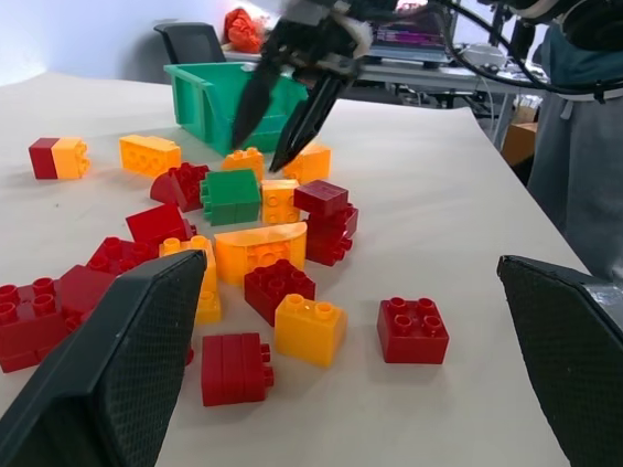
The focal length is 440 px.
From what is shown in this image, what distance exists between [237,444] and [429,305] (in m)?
0.113

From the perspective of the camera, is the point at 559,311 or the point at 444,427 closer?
the point at 559,311

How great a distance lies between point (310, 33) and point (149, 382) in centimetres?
26.7

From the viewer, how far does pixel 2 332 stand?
178mm

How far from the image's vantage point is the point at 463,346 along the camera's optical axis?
219mm

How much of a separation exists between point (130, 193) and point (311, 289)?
0.706 feet

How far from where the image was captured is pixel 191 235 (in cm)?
26.8

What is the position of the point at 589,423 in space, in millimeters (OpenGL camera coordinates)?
(45, -31, -68)

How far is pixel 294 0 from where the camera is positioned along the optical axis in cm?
25.3

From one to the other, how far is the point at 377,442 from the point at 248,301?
4.13 inches

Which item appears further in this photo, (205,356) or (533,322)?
(205,356)

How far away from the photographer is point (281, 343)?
205 millimetres

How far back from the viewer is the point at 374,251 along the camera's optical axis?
0.305 metres

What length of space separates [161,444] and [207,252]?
16.6 centimetres

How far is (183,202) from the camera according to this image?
33.8 cm

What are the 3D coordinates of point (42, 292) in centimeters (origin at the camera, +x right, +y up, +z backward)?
(-12.1, -2.6, -19.6)

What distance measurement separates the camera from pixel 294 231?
0.874 feet

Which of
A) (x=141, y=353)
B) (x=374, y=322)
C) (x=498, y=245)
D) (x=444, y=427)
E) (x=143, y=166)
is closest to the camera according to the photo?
(x=141, y=353)

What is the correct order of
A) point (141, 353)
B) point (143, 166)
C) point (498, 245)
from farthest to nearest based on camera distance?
1. point (143, 166)
2. point (498, 245)
3. point (141, 353)

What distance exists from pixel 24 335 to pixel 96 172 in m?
0.260

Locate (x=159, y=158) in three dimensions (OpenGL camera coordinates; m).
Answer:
(-0.133, 0.066, -0.384)

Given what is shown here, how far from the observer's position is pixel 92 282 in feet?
0.661

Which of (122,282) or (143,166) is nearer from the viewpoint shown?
(122,282)
